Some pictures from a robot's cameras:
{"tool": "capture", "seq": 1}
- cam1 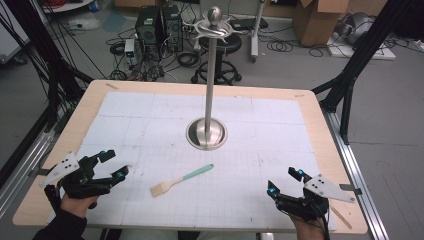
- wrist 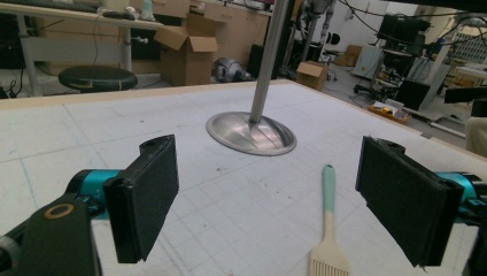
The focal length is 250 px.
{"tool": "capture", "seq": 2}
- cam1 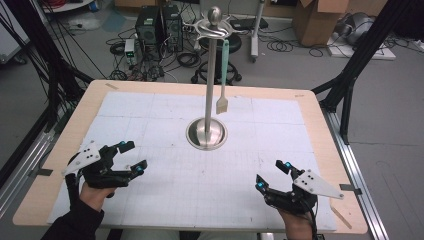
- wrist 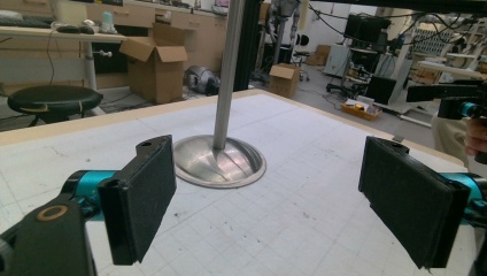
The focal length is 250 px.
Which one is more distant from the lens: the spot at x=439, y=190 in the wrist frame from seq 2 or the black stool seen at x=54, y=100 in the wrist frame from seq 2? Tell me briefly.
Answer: My answer is the black stool seen at x=54, y=100 in the wrist frame from seq 2.
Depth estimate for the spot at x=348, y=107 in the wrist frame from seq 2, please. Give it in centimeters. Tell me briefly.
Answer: Somewhere near 278.1 cm.
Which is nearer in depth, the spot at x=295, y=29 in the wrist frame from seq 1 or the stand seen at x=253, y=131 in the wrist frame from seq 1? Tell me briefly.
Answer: It's the stand seen at x=253, y=131 in the wrist frame from seq 1.
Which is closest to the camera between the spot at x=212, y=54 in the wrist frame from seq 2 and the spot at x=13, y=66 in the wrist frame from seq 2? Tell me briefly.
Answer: The spot at x=13, y=66 in the wrist frame from seq 2 is nearer.
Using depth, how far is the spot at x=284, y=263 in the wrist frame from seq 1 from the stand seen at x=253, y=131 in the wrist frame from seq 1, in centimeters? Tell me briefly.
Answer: About 21.8 cm.
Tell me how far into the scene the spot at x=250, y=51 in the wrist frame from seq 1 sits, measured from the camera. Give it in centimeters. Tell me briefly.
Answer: Its depth is about 337.2 cm.
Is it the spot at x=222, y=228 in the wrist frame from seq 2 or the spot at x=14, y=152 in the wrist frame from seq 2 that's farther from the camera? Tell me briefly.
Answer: The spot at x=14, y=152 in the wrist frame from seq 2.
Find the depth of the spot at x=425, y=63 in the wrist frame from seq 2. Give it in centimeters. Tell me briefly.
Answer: 278.3 cm or so.
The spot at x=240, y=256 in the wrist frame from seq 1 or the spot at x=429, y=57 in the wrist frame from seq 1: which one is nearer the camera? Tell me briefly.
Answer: The nearer one is the spot at x=240, y=256 in the wrist frame from seq 1.
